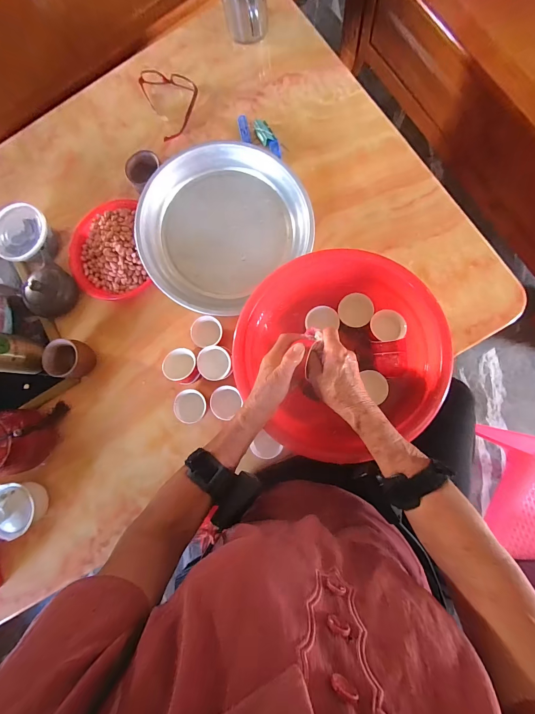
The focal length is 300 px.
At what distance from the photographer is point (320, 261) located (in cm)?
46.9

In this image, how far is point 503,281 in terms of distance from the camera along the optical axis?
505mm

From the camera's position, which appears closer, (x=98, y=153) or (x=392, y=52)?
(x=98, y=153)

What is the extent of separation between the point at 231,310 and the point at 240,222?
6.75 inches

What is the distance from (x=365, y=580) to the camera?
251mm

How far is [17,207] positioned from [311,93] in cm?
60.5

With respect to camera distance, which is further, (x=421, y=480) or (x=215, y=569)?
(x=421, y=480)

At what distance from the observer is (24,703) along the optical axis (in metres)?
0.16

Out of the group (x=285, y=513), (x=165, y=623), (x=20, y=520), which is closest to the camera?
(x=165, y=623)

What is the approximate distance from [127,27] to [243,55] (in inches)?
19.36

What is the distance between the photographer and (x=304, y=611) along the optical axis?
21.0cm

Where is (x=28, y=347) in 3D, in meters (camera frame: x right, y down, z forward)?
(-0.424, -0.017, 0.535)

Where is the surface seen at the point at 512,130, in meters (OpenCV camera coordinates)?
(0.669, -0.620, 0.825)

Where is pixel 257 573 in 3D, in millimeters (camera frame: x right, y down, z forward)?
(-8, 165, 230)

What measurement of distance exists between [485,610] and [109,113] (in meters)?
0.96

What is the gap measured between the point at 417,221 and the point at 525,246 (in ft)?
2.39

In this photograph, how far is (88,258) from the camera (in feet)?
1.92

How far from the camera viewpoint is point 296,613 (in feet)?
0.68

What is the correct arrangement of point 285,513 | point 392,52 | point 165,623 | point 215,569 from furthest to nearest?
point 392,52 > point 285,513 > point 215,569 > point 165,623

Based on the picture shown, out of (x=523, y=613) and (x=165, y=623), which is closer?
(x=165, y=623)

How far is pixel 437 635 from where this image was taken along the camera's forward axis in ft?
0.70

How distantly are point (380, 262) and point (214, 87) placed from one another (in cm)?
51.7

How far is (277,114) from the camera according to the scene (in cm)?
60.3
